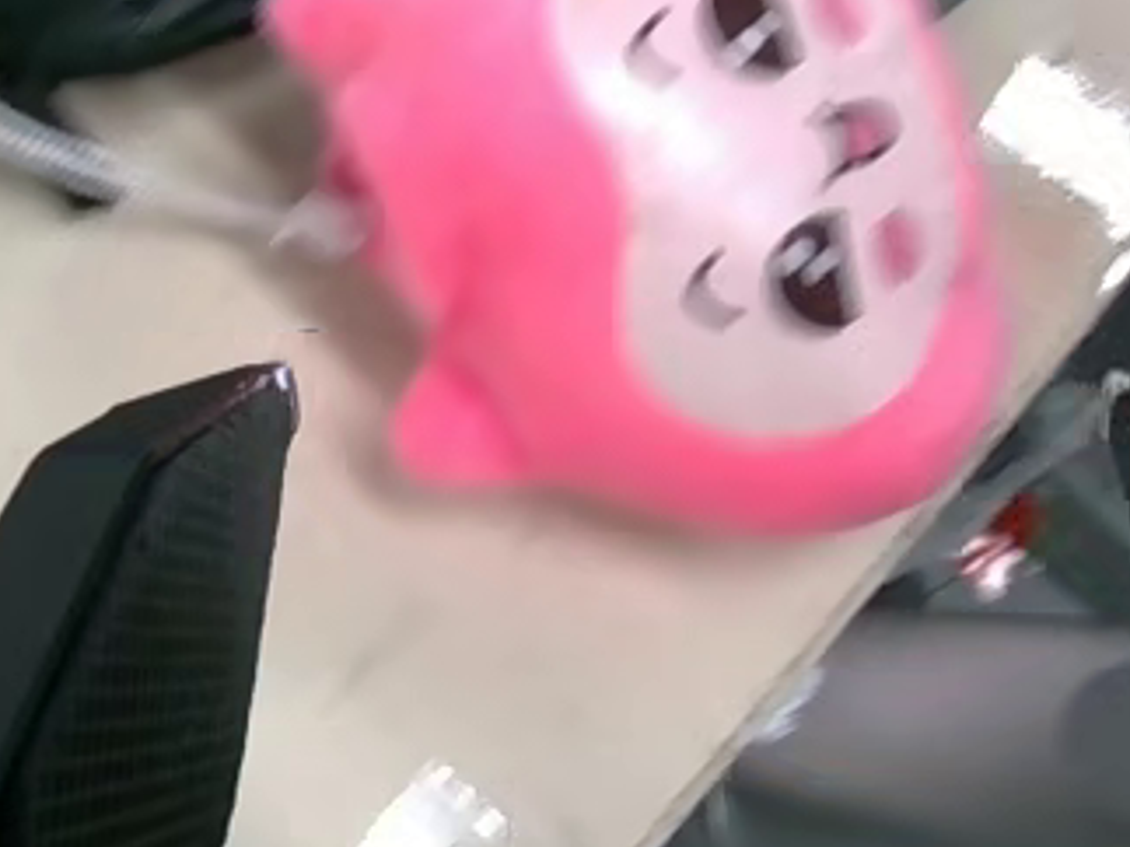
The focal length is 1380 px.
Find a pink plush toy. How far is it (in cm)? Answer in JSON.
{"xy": [652, 145], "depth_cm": 16.1}
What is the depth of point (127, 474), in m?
0.08
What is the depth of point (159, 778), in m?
0.07
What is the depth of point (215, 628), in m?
0.08
